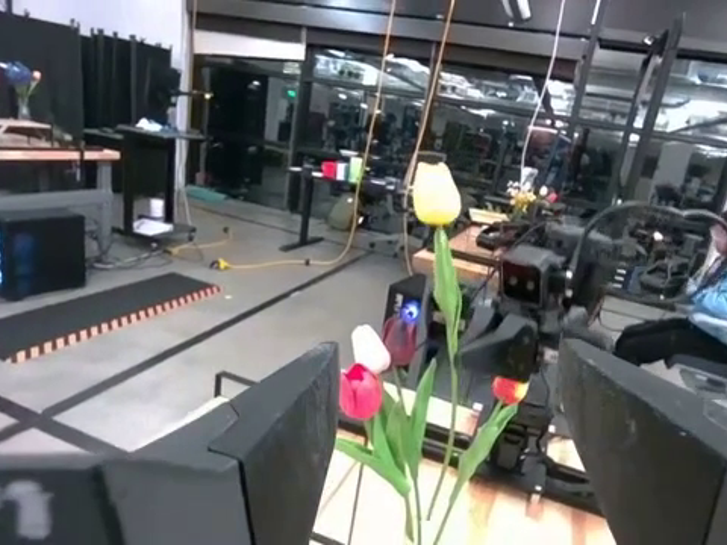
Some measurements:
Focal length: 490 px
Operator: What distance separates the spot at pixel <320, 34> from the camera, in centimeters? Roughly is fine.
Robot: 515 centimeters
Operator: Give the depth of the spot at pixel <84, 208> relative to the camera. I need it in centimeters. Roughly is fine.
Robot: 343 centimeters
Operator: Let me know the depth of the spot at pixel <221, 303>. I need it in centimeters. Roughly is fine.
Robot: 335 centimeters
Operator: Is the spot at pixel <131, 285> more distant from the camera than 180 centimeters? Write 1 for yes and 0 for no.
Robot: 1
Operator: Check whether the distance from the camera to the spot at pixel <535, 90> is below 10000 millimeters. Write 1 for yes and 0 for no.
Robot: 1
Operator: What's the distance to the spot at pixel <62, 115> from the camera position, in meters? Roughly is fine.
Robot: 3.53 meters
